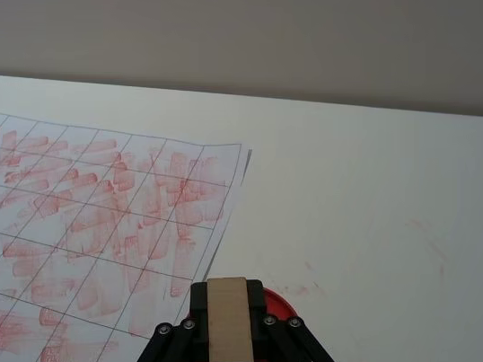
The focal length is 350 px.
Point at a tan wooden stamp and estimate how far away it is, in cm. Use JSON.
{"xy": [226, 331], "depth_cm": 14.5}
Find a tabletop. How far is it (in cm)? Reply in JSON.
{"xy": [433, 246], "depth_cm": 21.4}
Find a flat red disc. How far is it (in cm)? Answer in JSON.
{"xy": [276, 302], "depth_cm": 17.3}
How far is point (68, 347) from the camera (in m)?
0.191
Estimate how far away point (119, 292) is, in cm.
21.0
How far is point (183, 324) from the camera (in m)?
0.145
